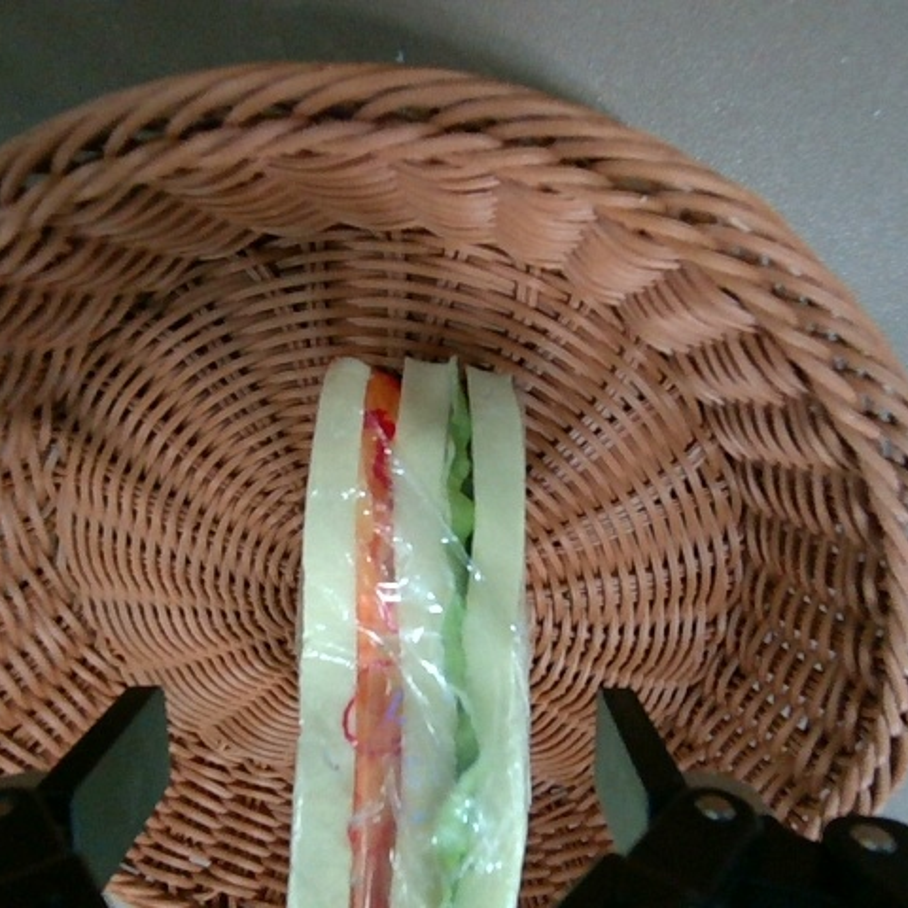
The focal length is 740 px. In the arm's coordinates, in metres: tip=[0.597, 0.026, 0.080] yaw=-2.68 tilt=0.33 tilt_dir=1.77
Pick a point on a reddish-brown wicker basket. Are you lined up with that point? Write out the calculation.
Reddish-brown wicker basket: pixel (118, 377)
Where the gripper would land: (387, 698)
Error right in the picture ≈ -0.084 m
Error up in the picture ≈ 0.049 m
Picture right, in the arm's axes = (cos(yaw), sin(yaw)) = (cos(-2.68), sin(-2.68)) = (-0.895, -0.445)
Picture up, in the arm's axes = (-sin(yaw), cos(yaw)) = (0.445, -0.895)
Move = error right × picture right + error up × picture up = -0.084 × (-0.895, -0.445) + 0.049 × (0.445, -0.895) = (0.097, -0.006) m
Goal = tip + move = (0.597, 0.026) + (0.097, -0.006) = (0.694, 0.020) m
Length of the move = √(0.097² + (-0.006)²) = 0.097 m
Lined up (within 0.02 m)? 0.097 ≥ 0.02, so no
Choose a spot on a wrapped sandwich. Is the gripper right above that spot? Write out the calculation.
Wrapped sandwich: pixel (413, 644)
Where the gripper would land: (387, 698)
Error right in the picture ≈ 0.006 m
Error up in the picture ≈ 0.014 m
Picture right, in the arm's axes = (cos(yaw), sin(yaw)) = (cos(-2.68), sin(-2.68)) = (-0.895, -0.445)
Picture up, in the arm's axes = (-sin(yaw), cos(yaw)) = (0.445, -0.895)
Move = error right × picture right + error up × picture up = 0.006 × (-0.895, -0.445) + 0.014 × (0.445, -0.895) = (0.001, -0.015) m
Goal = tip + move = (0.597, 0.026) + (0.001, -0.015) = (0.598, 0.011) m
Length of the move = √(0.001² + (-0.015)²) = 0.015 m
Lined up (within 0.02 m)? 0.015 < 0.02, so yes
